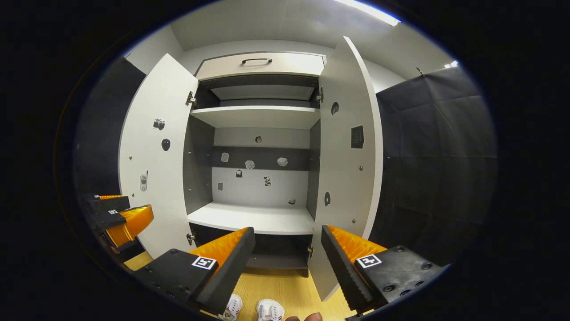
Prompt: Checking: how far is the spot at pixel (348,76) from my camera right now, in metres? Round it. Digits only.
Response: 0.22

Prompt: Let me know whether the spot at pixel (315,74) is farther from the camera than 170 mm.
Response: Yes.

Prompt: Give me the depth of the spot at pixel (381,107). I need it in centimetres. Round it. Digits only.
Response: 92

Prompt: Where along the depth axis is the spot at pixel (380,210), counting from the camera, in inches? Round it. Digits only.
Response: 34

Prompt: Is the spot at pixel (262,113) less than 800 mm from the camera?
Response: Yes.

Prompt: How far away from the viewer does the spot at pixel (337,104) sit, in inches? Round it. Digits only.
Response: 11

